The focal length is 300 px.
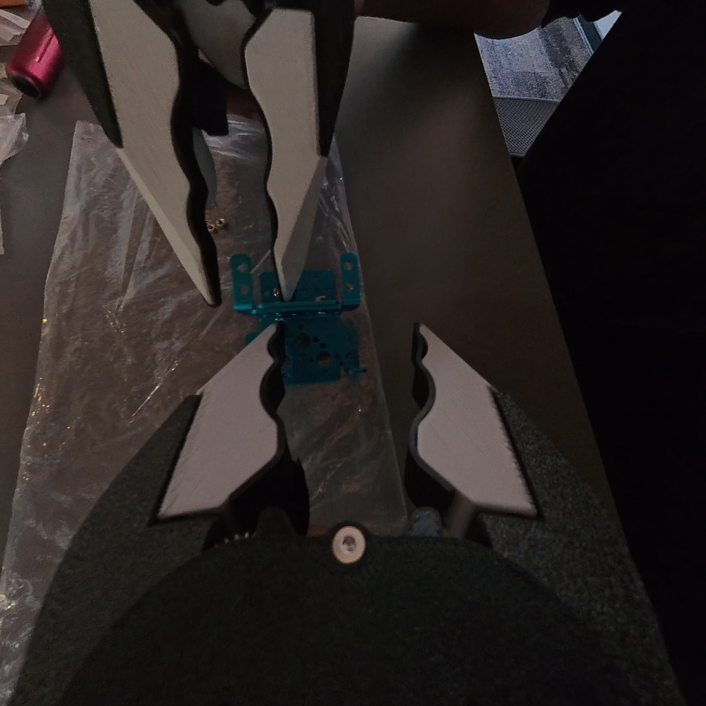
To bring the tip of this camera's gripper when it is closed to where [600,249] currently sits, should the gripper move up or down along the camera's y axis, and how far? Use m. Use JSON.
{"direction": "up", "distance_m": 0.044}

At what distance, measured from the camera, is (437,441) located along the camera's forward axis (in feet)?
0.25

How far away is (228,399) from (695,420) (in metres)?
0.19

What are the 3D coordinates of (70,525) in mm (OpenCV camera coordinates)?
(-127, 77, 133)

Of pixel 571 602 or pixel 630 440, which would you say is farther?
pixel 630 440

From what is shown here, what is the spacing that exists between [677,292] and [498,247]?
3.51 inches

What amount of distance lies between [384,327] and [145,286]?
0.14m

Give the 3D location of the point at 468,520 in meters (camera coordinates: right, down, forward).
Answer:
(0.025, 0.036, 0.064)

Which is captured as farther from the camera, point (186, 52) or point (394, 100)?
point (394, 100)

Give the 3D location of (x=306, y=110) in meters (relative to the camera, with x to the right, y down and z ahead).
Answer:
(-0.017, -0.089, 0.108)

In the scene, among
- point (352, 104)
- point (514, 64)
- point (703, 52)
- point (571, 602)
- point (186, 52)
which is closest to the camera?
point (571, 602)

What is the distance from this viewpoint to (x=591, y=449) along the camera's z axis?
15.8 cm

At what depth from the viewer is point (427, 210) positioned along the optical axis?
0.653ft

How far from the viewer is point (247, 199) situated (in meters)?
0.19

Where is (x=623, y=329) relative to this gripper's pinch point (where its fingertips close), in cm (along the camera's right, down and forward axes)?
(14.3, 0.2, 0.4)

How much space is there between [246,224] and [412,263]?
10.7 centimetres

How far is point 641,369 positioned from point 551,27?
7.971ft

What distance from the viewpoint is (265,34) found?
0.325ft

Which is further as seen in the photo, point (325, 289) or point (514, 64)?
point (514, 64)

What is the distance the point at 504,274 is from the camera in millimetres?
188

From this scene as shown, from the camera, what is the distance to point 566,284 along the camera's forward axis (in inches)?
7.31

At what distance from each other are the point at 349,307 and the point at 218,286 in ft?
0.21

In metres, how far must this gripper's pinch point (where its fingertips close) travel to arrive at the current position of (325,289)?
0.02

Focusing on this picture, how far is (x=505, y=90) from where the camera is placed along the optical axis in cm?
139.7

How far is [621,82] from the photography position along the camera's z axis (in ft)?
0.55

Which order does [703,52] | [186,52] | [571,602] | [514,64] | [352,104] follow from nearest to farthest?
[571,602] → [186,52] → [703,52] → [352,104] → [514,64]

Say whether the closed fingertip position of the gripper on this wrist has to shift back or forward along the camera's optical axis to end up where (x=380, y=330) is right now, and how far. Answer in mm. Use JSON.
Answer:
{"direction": "forward", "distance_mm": 19}
